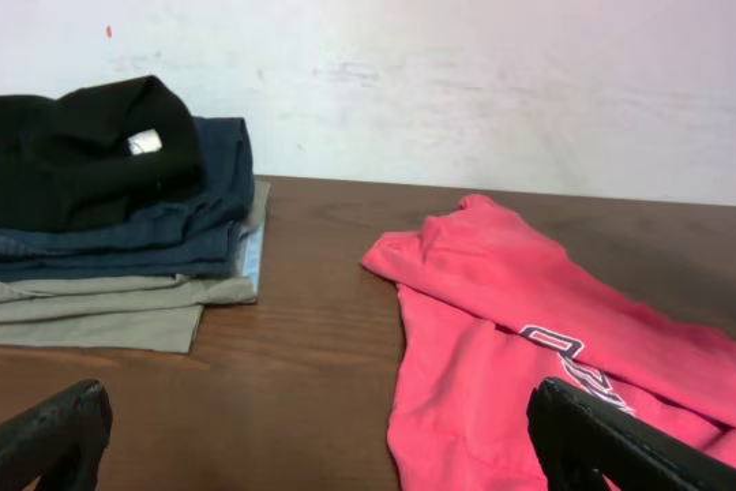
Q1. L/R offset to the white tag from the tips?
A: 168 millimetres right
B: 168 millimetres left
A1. B

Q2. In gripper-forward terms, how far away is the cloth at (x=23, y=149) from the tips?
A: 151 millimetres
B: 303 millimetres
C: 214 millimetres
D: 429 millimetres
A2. B

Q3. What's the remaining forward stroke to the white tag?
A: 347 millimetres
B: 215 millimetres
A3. A

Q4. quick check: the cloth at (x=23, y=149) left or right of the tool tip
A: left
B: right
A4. A

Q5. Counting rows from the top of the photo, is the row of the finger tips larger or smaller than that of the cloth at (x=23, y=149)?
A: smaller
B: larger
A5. B

